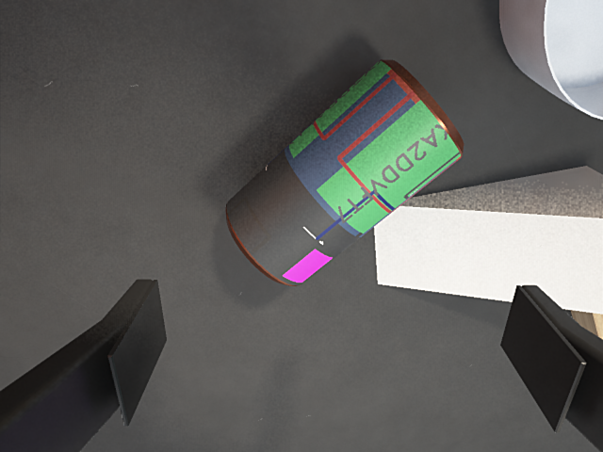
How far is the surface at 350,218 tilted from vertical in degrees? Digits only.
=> 80
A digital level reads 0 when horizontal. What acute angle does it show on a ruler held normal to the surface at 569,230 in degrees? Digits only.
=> 62
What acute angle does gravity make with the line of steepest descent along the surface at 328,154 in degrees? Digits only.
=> 42
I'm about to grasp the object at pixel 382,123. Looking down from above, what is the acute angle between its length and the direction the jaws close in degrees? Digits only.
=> 43
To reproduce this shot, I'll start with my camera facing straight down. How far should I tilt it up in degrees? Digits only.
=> 31
